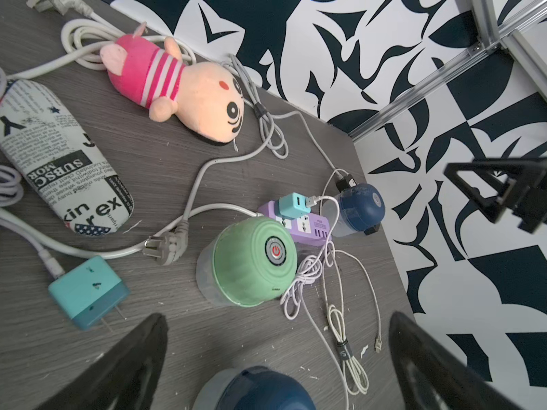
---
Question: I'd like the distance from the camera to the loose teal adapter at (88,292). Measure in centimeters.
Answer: 19.3 centimetres

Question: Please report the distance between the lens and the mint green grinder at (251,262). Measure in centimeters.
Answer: 21.5 centimetres

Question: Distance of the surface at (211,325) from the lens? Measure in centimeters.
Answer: 27.9 centimetres

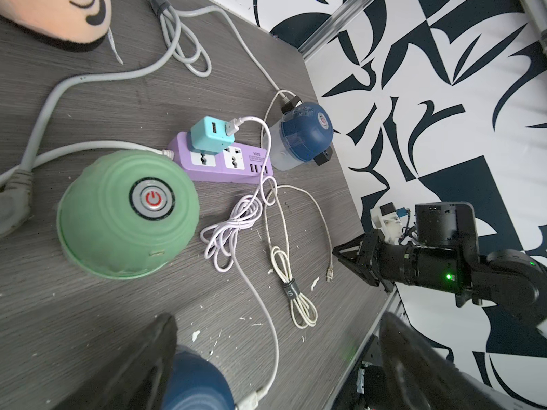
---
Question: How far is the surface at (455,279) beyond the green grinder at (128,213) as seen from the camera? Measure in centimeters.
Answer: 16.3 centimetres

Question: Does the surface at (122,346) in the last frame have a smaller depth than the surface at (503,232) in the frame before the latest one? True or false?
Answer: True

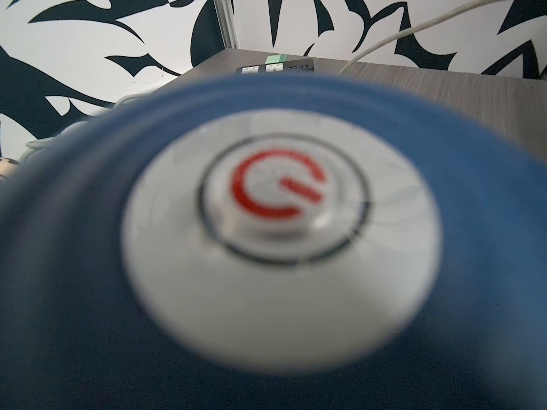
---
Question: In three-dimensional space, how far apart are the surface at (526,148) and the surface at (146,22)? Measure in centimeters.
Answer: 71.8 centimetres

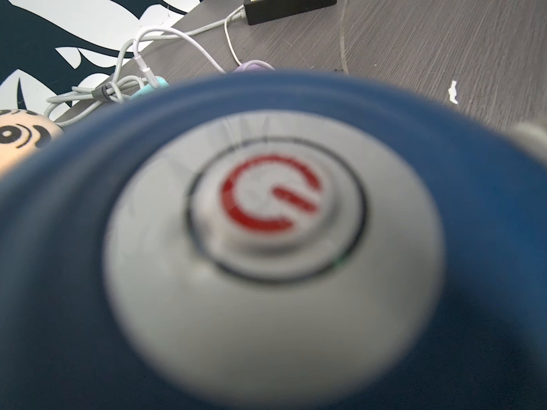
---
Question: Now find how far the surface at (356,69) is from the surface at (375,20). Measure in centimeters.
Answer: 11.2 centimetres

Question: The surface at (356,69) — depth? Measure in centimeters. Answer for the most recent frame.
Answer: 28.8 centimetres

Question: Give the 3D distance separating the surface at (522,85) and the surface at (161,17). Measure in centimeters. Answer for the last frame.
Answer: 64.4 centimetres

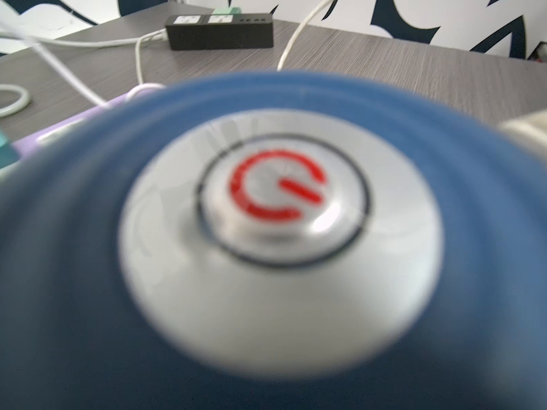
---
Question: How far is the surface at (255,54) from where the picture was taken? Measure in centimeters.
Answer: 33.4 centimetres

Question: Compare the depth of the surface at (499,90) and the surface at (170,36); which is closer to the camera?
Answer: The surface at (499,90)

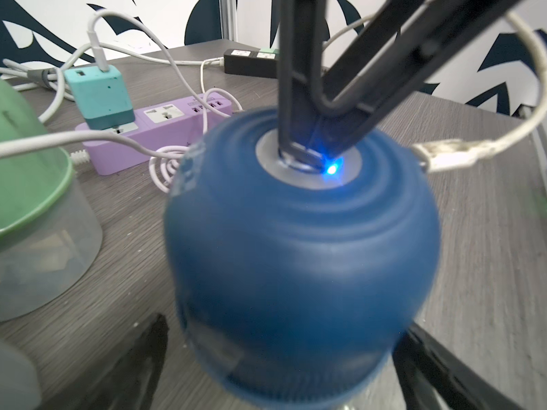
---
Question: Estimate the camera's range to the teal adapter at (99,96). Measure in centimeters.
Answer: 19.9 centimetres

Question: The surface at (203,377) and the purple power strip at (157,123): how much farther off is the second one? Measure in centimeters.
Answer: 11.2 centimetres

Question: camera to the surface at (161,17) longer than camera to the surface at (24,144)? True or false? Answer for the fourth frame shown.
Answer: True

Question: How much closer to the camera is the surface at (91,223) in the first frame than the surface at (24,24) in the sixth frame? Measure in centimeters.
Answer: 16.8 centimetres

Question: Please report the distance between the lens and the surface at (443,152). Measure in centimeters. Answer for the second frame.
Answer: 55.5 centimetres

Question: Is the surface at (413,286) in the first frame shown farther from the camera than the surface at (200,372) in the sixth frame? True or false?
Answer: True

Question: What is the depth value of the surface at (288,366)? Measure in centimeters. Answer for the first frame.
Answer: 33.0 centimetres

